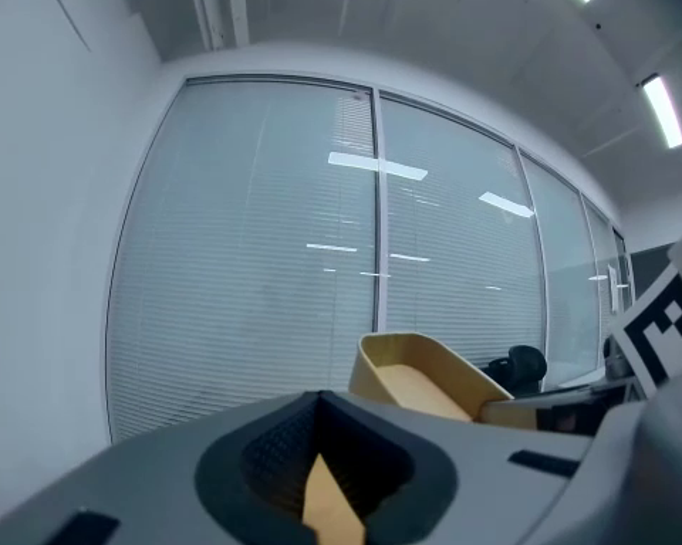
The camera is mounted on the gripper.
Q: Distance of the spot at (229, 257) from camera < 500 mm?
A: nope
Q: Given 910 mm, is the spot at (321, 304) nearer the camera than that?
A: yep
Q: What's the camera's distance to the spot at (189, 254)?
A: As far as I can tell, the spot at (189, 254) is 618 mm from the camera.
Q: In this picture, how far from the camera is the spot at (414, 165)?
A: As far as I can tell, the spot at (414, 165) is 877 mm from the camera.
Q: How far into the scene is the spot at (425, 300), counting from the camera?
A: The spot at (425, 300) lies at roughly 778 mm from the camera.
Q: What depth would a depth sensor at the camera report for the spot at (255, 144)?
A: As far as I can tell, the spot at (255, 144) is 738 mm from the camera.
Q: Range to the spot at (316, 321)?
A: In this image, the depth of the spot at (316, 321) is roughly 677 mm.
